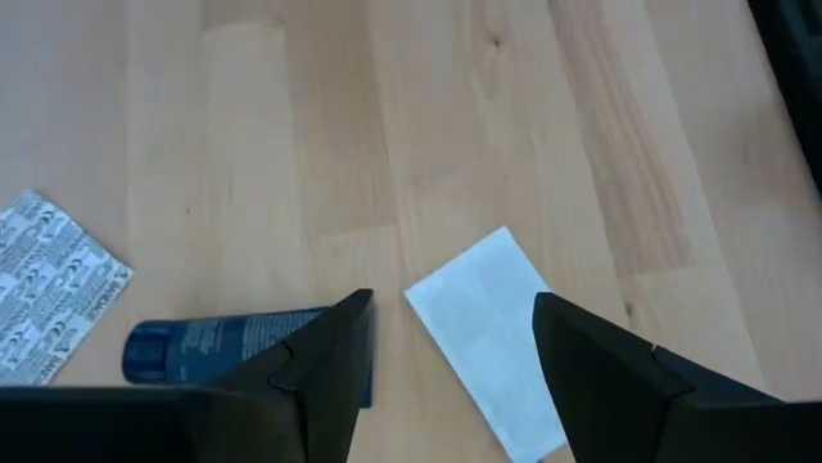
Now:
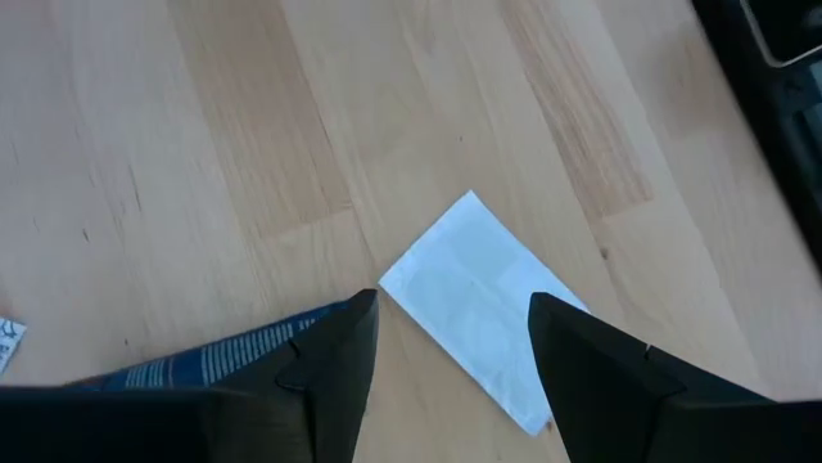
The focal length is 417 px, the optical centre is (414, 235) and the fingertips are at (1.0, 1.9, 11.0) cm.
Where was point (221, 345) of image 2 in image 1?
[264, 318]
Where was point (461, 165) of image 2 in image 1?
[502, 202]
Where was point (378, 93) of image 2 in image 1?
[439, 130]
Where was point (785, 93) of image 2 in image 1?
out of view
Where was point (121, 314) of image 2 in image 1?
[199, 276]
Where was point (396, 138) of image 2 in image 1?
[447, 170]
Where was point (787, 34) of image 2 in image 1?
out of view
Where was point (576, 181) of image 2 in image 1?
[612, 236]
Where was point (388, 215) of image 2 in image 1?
[426, 236]
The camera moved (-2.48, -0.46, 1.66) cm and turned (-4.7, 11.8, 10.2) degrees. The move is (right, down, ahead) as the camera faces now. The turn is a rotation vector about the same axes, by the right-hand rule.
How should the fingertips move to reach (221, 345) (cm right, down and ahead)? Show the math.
Match in image 1: (264, 318)
Lens distortion: small
Without the rotation = (264, 318) rotated by (4.7, -11.8, -10.2) degrees = (178, 325)
Shift in x = 178 - 221 = -43 px
Pixels from centre = 178 - 414 = -236 px
Depth = (focal length * move right - pixels from centre * move ahead) / shift = (417 * (-2.48) - (-236) * 1.66) / (-43) = (-1034.16 - (-391.76)) / (-43) = -642.4 / (-43) = 14.9 cm
Right of the camera = (x - centre x) * depth / focal length = (221 - 414) * 14.9 / 417 = -6.9 cm
Down from the camera = (y - centre y) * depth / focal length = (345 - 235) * 14.9 / 417 = 3.9 cm
Offset = (right, down, depth) - fingertips = (-6.9, 3.9, 14.9) - (1.0, 1.9, 11.0) = (-7.9, 2.0, 3.9) cm
Between the fingers? no
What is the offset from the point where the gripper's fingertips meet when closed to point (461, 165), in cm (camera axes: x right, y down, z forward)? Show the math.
Match in image 1: (502, 202)
Lens distortion: small
Without the rotation = (502, 202) rotated by (4.7, -11.8, -10.2) degrees = (406, 161)
Shift in x = 406 - 461 = -55 px
Pixels from centre = 406 - 414 = -8 px
Depth = (focal length * move right - pixels from centre * move ahead) / shift = (417 * (-2.48) - (-8) * 1.66) / (-55) = (-1034.16 - (-13.28)) / (-55) = -1020.88 / (-55) = 18.6 cm
Right of the camera = (x - centre x) * depth / focal length = (461 - 414) * 18.6 / 417 = 2.1 cm
Down from the camera = (y - centre y) * depth / focal length = (165 - 235) * 18.6 / 417 = -3.1 cm
Offset = (right, down, depth) - fingertips = (2.1, -3.1, 18.6) - (1.0, 1.9, 11.0) = (1.1, -5.0, 7.6) cm
Between the fingers? no
